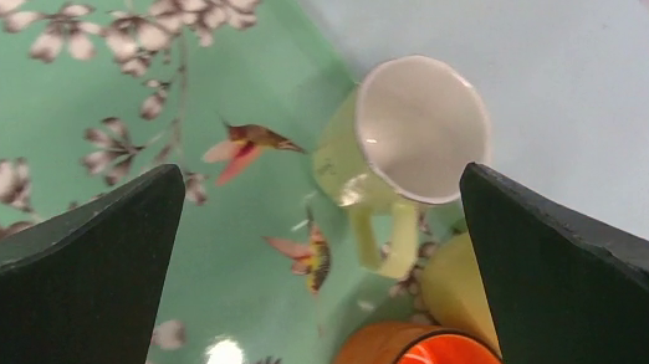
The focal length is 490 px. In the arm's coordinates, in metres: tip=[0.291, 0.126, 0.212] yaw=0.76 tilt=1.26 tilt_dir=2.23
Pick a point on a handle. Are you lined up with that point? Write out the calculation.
Handle: pixel (398, 265)
Spot straight below the gripper: (237, 240)
Error right in the image ≈ 0.073 m
Error up in the image ≈ -0.020 m
Image right, in the arm's axes = (cos(yaw), sin(yaw)) = (cos(0.76), sin(0.76)) = (0.725, 0.689)
Image up, in the arm's axes = (-sin(yaw), cos(yaw)) = (-0.689, 0.725)
Move = error right × image right + error up × image up = 0.073 × (0.725, 0.689) + (-0.020) × (-0.689, 0.725) = (0.067, 0.036) m
Target = tip + move = (0.291, 0.126) + (0.067, 0.036) = (0.358, 0.162) m
Length of the move = √(0.067² + 0.036²) = 0.076 m
Lined up (within 0.02 m)? 0.076 ≥ 0.02, so no
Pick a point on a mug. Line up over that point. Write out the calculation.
Mug: pixel (398, 144)
Spot straight below the gripper: (237, 240)
Error right in the image ≈ 0.109 m
Error up in the image ≈ 0.069 m
Image right, in the arm's axes = (cos(yaw), sin(yaw)) = (cos(0.76), sin(0.76)) = (0.725, 0.689)
Image up, in the arm's axes = (-sin(yaw), cos(yaw)) = (-0.689, 0.725)
Move = error right × image right + error up × image up = 0.109 × (0.725, 0.689) + 0.069 × (-0.689, 0.725) = (0.031, 0.125) m
Target = tip + move = (0.291, 0.126) + (0.031, 0.125) = (0.322, 0.251) m
Length of the move = √(0.031² + 0.125²) = 0.129 m
Lined up before the move (within 0.02 m)? 0.129 ≥ 0.02, so no
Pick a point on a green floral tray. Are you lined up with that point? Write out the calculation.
Green floral tray: pixel (113, 41)
Spot straight below the gripper: (237, 240)
Error right in the image ≈ -0.094 m
Error up in the image ≈ 0.131 m
Image right, in the arm's axes = (cos(yaw), sin(yaw)) = (cos(0.76), sin(0.76)) = (0.725, 0.689)
Image up, in the arm's axes = (-sin(yaw), cos(yaw)) = (-0.689, 0.725)
Move = error right × image right + error up × image up = -0.094 × (0.725, 0.689) + 0.131 × (-0.689, 0.725) = (-0.158, 0.030) m
Target = tip + move = (0.291, 0.126) + (-0.158, 0.030) = (0.133, 0.156) m
Length of the move = √((-0.158)² + 0.030²) = 0.161 m
Lined up (within 0.02 m)? 0.161 ≥ 0.02, so no
